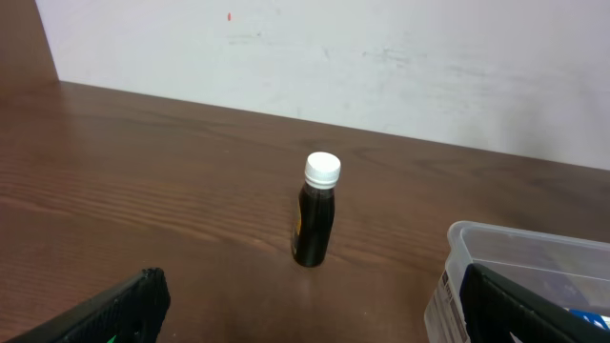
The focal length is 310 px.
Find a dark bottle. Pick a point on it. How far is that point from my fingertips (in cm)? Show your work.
Where the fingertips would meet: at (304, 281), depth ≈ 9.5 cm
Dark bottle: at (322, 167), depth ≈ 25.9 cm
Forward = object depth − fingertip depth = 25.9 − 9.5 = 16.4 cm
Right of the fingertips ≈ 1.3 cm
Down from the fingertips ≈ -3.8 cm
Distance = √(forward² + right² + down²) = √(16.4² + 1.3² + (-3.8)²) = 16.9 cm
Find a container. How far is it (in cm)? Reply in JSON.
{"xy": [558, 265], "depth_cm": 24.8}
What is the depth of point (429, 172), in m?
0.51
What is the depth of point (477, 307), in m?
0.09
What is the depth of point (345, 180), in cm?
45.4
